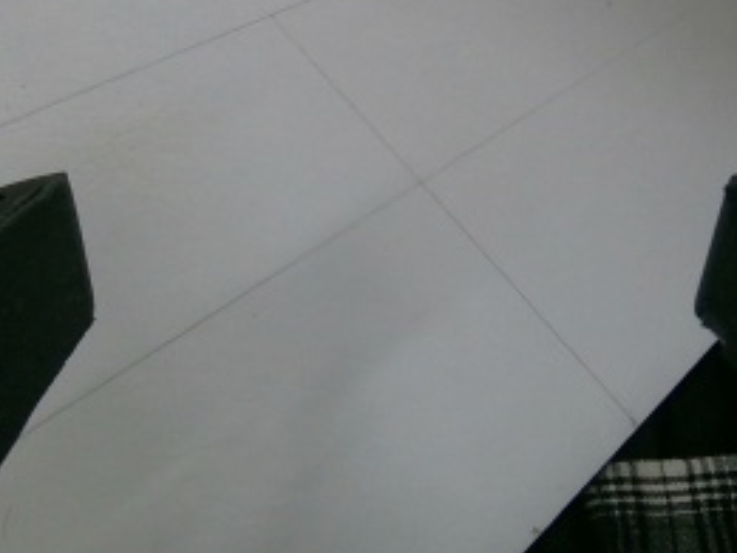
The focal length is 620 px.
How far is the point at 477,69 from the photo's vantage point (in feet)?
0.813

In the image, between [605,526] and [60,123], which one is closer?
[60,123]

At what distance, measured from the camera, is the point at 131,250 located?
0.183 m

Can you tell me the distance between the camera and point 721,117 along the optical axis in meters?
0.269

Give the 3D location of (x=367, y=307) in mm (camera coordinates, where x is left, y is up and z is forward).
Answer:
(1, -10, 193)

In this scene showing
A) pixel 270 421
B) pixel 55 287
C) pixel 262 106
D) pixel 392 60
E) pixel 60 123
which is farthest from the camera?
pixel 392 60

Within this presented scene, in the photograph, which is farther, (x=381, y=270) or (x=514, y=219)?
(x=514, y=219)

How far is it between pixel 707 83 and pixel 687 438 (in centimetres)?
15.6

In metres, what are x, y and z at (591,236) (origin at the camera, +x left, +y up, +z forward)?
(-0.081, 0.015, 0.225)

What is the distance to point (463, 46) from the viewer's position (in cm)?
25.1

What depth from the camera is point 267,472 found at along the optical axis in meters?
0.166

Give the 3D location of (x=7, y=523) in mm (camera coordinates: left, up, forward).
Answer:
(87, -59, 147)

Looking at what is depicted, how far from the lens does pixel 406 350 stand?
0.190 meters

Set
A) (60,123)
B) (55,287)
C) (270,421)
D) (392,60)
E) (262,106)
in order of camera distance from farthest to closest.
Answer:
(392,60) > (262,106) > (60,123) > (270,421) > (55,287)

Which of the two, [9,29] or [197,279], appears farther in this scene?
[9,29]

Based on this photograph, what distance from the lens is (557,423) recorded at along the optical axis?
0.192 metres

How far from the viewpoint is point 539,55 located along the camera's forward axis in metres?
0.259

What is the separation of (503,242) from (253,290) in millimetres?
88

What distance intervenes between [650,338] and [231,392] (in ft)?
0.463

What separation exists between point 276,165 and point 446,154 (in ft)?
0.207

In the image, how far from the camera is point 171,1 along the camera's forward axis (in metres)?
0.229

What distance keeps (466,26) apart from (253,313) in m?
0.157

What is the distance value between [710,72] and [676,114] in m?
0.039
